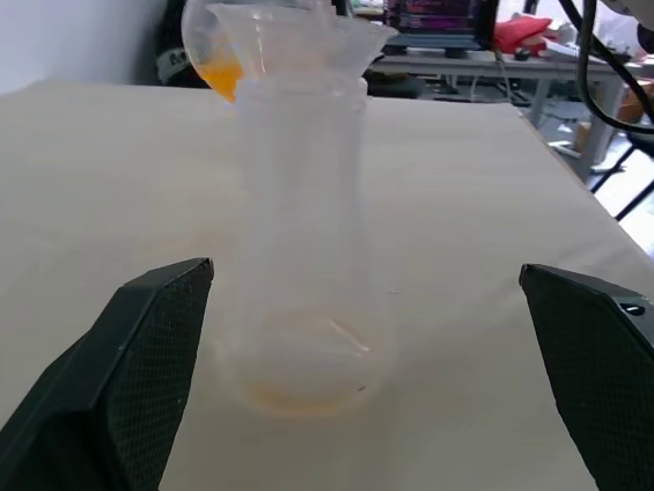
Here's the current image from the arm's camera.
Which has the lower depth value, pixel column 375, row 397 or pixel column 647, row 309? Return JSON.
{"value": "pixel column 647, row 309"}
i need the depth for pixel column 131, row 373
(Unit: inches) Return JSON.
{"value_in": 2.5}
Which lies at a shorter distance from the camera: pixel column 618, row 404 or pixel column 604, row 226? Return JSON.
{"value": "pixel column 618, row 404"}
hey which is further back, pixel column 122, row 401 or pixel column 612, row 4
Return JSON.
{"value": "pixel column 612, row 4"}
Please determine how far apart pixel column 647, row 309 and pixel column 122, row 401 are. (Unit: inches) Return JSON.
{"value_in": 3.2}
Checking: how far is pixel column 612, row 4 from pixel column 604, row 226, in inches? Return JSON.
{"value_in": 6.5}
